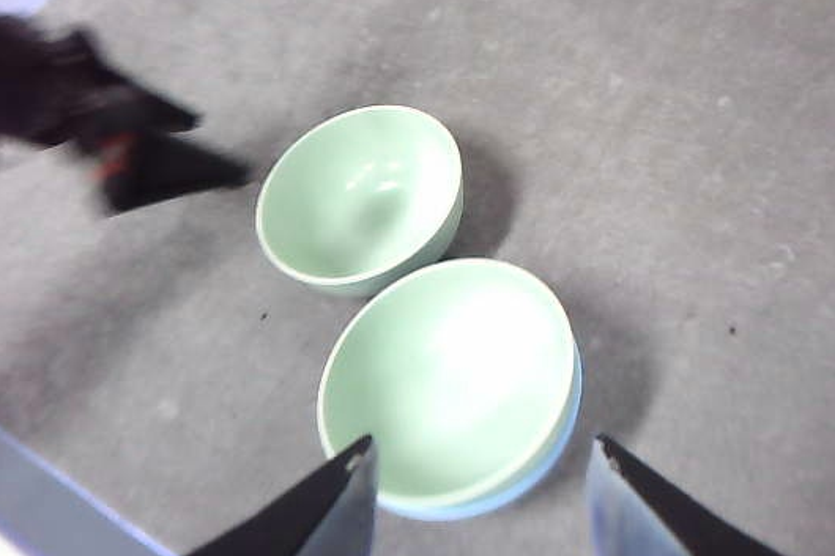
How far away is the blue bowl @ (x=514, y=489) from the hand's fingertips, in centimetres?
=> 20.2 cm
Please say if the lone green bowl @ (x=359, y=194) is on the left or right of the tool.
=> Left
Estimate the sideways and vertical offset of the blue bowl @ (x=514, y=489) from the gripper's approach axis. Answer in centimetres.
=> Right 1.4 cm / down 12.1 cm
